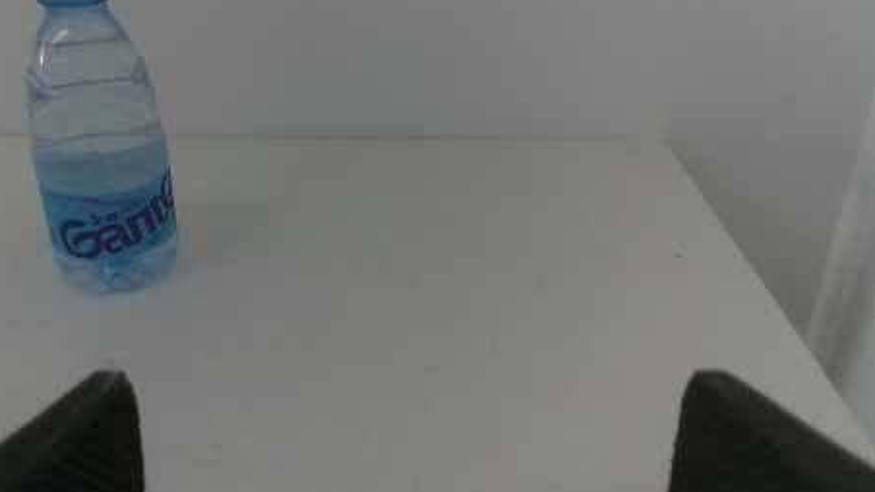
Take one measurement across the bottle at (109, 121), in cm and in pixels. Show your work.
Real size ≈ 6.1 cm
Edges: (32, 137), (157, 112)
Size in the image = √((157 - 32)² + (137 - 112)²) = 127 px
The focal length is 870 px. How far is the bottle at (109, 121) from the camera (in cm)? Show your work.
Distance = focal length × real size / size in the image = 870 × 6.1 / 127 = 41.8 cm
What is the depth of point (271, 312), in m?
0.448
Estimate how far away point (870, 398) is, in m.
0.621
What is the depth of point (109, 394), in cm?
10.6
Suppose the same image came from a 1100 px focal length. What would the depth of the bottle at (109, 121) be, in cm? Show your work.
Distance = focal length × real size / size in the image = 1100 × 6.1 / 127 = 52.8 cm
